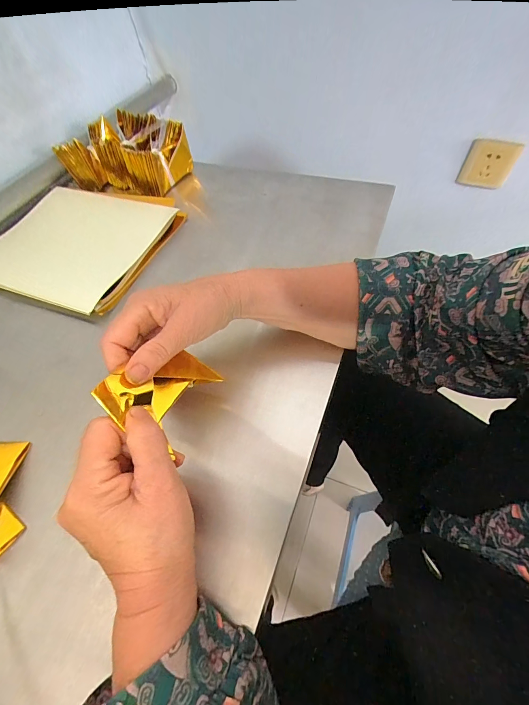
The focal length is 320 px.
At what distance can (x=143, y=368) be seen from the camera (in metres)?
0.24

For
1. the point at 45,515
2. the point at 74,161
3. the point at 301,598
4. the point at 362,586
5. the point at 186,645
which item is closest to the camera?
the point at 186,645

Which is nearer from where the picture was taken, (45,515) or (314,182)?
(45,515)

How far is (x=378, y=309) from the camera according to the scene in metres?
0.31

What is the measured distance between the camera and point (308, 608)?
0.81 m

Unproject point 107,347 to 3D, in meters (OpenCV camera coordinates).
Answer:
(-0.120, -0.004, 0.246)

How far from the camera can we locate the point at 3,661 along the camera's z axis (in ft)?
0.75

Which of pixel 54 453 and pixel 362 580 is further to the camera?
pixel 362 580

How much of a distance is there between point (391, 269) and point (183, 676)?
33.2cm

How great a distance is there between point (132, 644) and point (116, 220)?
55.0cm

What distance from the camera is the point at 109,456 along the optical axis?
204mm

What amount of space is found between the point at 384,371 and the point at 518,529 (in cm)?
17.1

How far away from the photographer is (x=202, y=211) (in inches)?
20.56

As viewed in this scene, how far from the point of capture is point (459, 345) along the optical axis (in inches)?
11.47

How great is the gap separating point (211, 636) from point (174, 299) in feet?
0.75

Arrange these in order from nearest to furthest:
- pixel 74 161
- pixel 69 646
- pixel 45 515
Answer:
pixel 69 646, pixel 45 515, pixel 74 161

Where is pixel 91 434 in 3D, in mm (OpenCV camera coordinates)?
(-111, 53, 208)

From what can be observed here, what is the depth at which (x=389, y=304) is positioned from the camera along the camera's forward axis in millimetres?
305

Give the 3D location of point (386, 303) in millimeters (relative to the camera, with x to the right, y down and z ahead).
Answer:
(115, -47, 305)

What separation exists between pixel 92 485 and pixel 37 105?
654mm

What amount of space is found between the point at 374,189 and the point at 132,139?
40.6 centimetres

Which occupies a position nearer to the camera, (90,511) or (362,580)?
(90,511)

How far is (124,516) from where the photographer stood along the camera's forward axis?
18.8 centimetres
